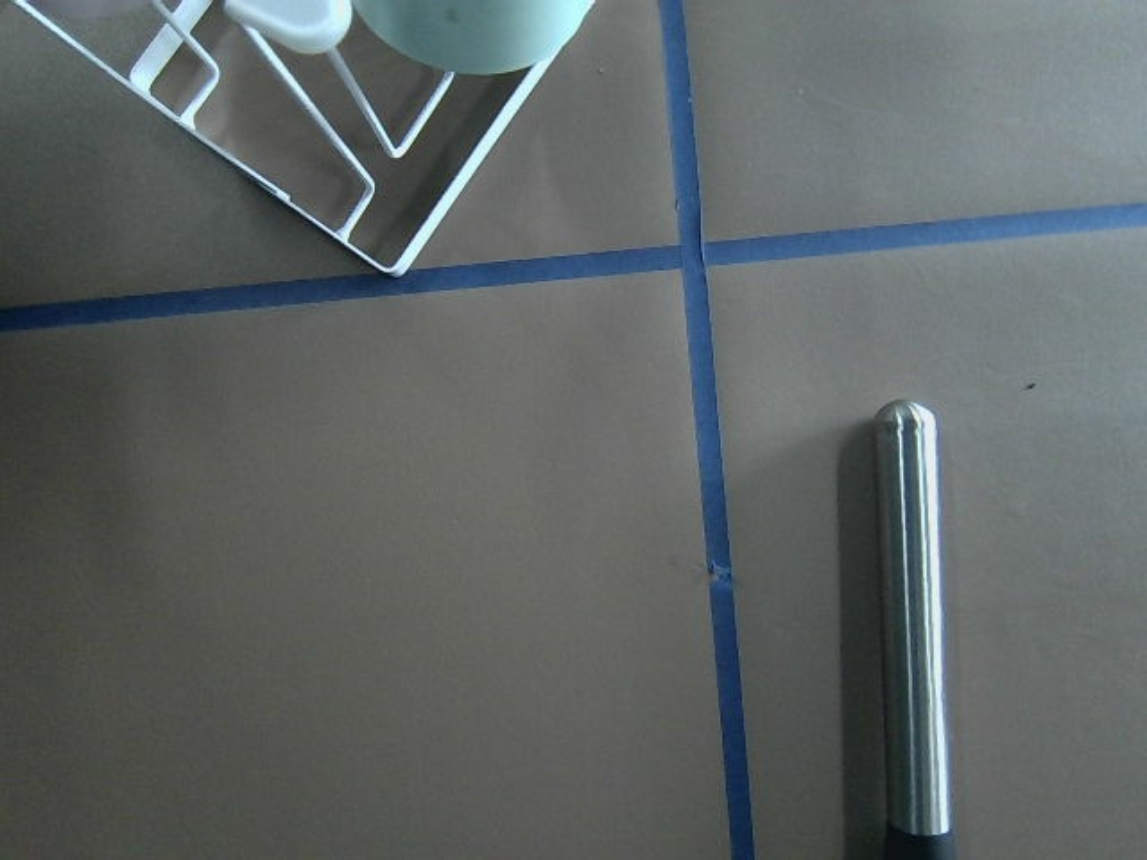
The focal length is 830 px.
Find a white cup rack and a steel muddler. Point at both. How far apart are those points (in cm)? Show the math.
White cup rack: pixel (307, 126), depth ≈ 33.7 cm
Steel muddler: pixel (909, 626), depth ≈ 34.0 cm
Offset across the image ≈ 31.8 cm
Depth offset = 34.0 − 33.7 = 0.3 cm
Straight-line distance = √(offset across the image² + depth offset²) = √(31.8² + 0.3²) = 31.8 cm
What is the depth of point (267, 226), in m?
0.340
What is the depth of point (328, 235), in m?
0.340
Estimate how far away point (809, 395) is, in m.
0.345
